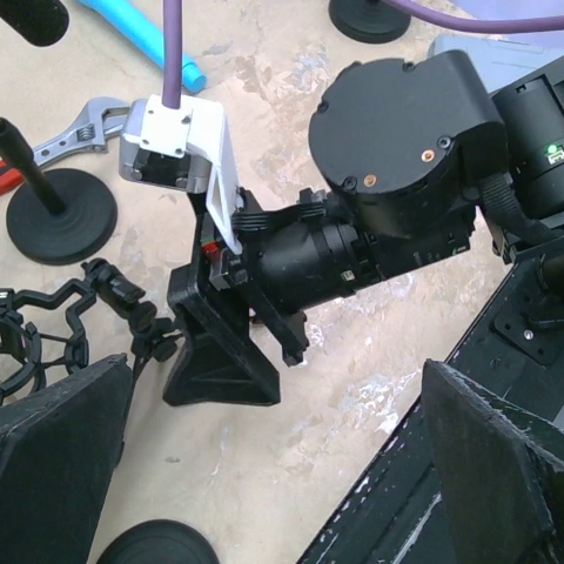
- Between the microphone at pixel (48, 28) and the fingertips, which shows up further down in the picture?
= the fingertips
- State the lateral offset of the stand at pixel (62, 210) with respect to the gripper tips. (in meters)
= left: 0.238
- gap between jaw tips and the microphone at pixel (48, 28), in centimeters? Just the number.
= 34.8
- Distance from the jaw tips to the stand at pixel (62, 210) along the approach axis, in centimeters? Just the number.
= 32.1
